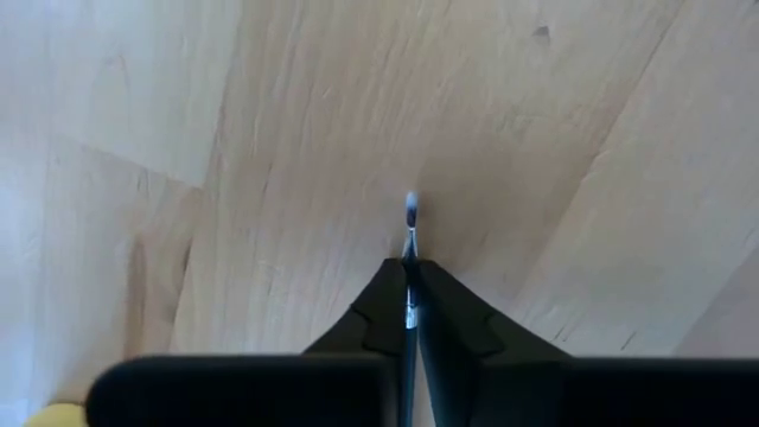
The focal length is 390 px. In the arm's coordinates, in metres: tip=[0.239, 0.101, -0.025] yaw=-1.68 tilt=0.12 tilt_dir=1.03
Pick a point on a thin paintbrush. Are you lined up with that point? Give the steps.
Thin paintbrush: pixel (410, 225)
Where the gripper would land: (414, 276)
Error right in the picture ≈ -0.002 m
Error up in the picture ≈ 0.016 m
Picture right, in the arm's axes = (cos(yaw), sin(yaw)) = (cos(-1.68), sin(-1.68)) = (-0.109, -0.994)
Picture up, in the arm's axes = (-sin(yaw), cos(yaw)) = (0.994, -0.109)
Move = error right × picture right + error up × picture up = -0.002 × (-0.109, -0.994) + 0.016 × (0.994, -0.109) = (0.016, 0.000) m
Target = tip + move = (0.239, 0.101) + (0.016, 0.000) = (0.255, 0.101) m
Length of the move = √(0.016² + 0.000²) = 0.016 m
Lined up (within 0.02 m)? 0.016 < 0.02, so yes
